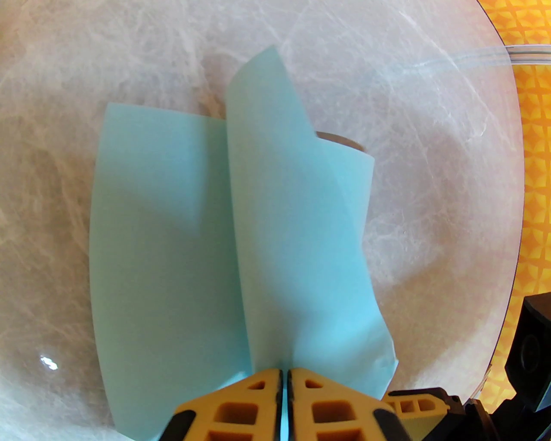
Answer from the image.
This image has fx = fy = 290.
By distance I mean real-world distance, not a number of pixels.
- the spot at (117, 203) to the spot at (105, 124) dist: 0.02 meters.
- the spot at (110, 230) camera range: 0.07 meters.
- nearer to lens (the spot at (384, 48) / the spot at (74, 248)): The spot at (74, 248).
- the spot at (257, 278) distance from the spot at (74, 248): 0.06 meters.
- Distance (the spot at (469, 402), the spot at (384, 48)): 0.21 meters.
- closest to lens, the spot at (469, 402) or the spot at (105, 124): The spot at (105, 124).
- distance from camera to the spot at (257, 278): 0.09 meters.
